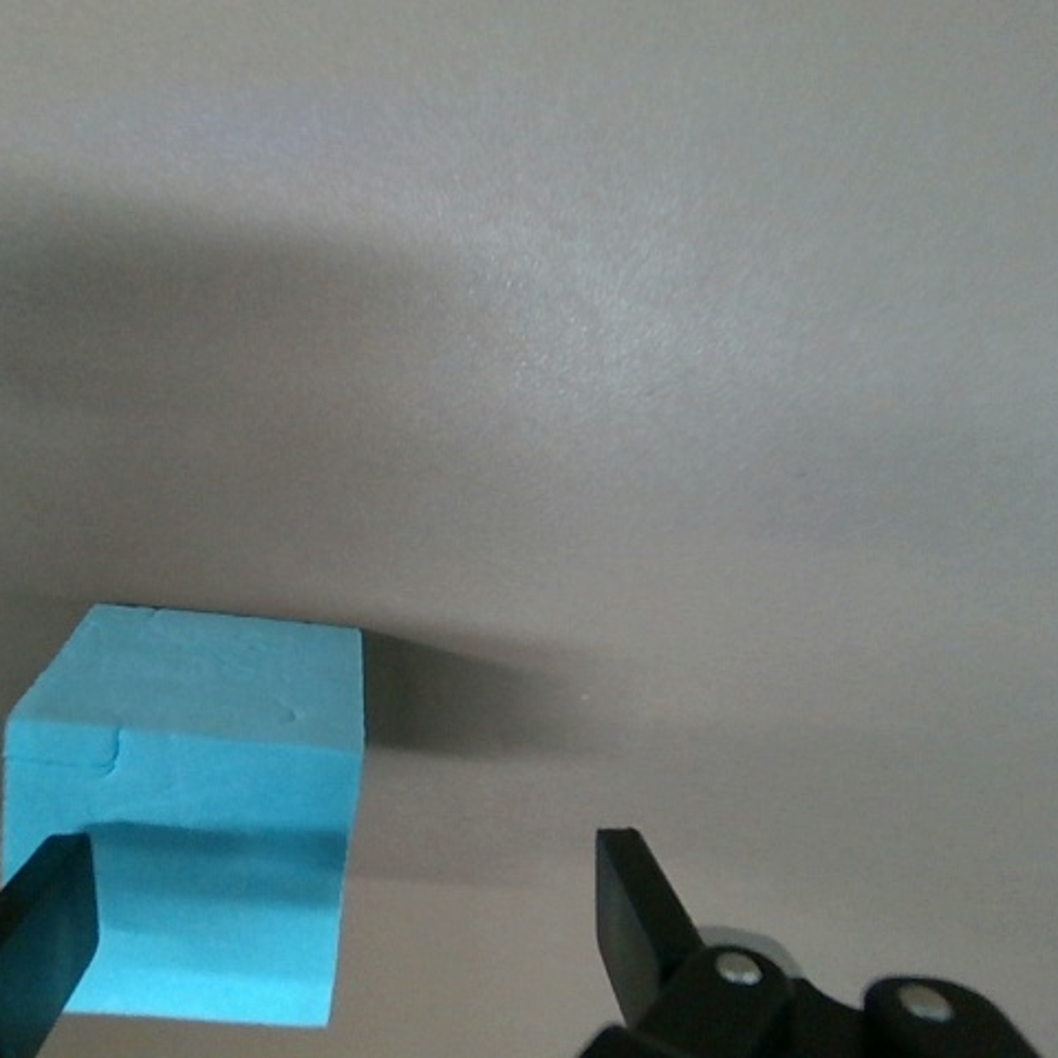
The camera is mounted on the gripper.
Input: How wide is the blue block, so I know how far to open the claw?
Output: 6.0cm
Input: what depth is the blue block at
Output: 14.6cm
